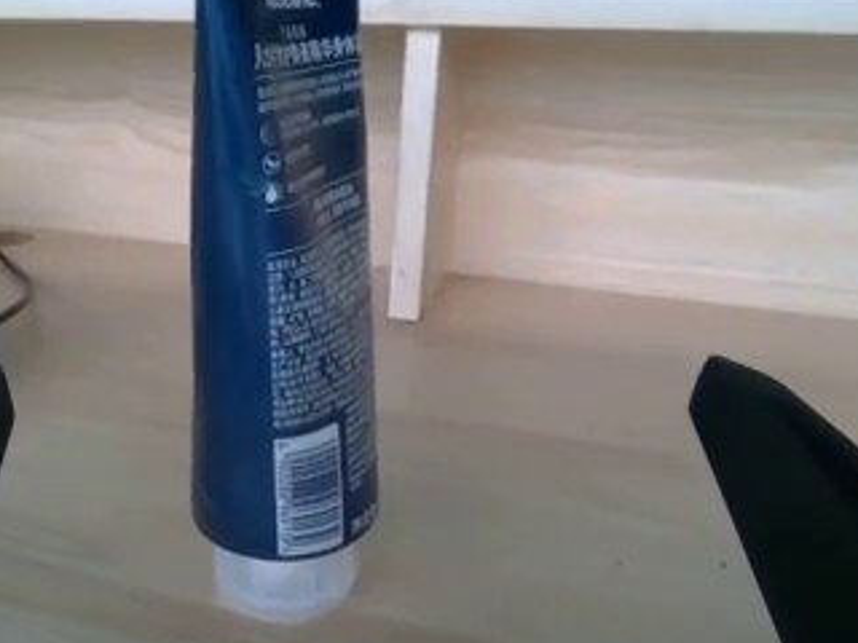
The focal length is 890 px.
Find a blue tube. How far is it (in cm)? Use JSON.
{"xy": [282, 301], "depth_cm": 21.3}
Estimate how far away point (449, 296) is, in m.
0.527
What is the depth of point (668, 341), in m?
0.461
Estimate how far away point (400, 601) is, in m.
0.277
